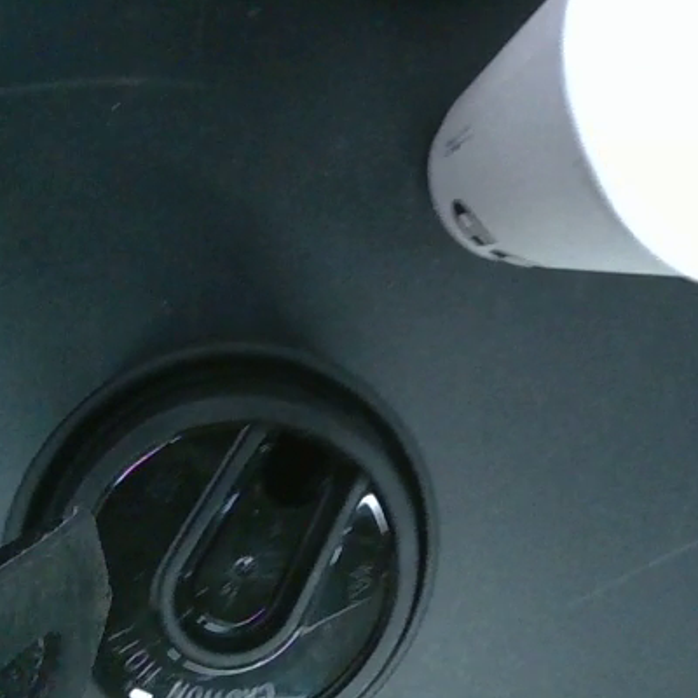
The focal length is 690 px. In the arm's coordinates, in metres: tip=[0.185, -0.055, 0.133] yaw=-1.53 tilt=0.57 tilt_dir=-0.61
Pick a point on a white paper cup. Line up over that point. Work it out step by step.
White paper cup: at (684, 117)
Where the gripper would land: (339, 485)
Offset right in the image ≈ 0.064 m
Offset up in the image ≈ 0.074 m
Image right, in the arm's axes = (cos(yaw), sin(yaw)) = (cos(-1.53), sin(-1.53)) = (0.041, -0.999)
Image up, in the arm's axes = (-sin(yaw), cos(yaw)) = (0.999, 0.041)
Move = offset right × image right + offset up × image up = 0.064 × (0.041, -0.999) + 0.074 × (0.999, 0.041) = (0.077, -0.061) m
New position = tip + move = (0.185, -0.055) + (0.077, -0.061) = (0.262, -0.116) m
Length of the move = √(0.077² + (-0.061)²) = 0.098 m
Lined up to begin with (within 0.02 m)? 0.098 ≥ 0.02, so no
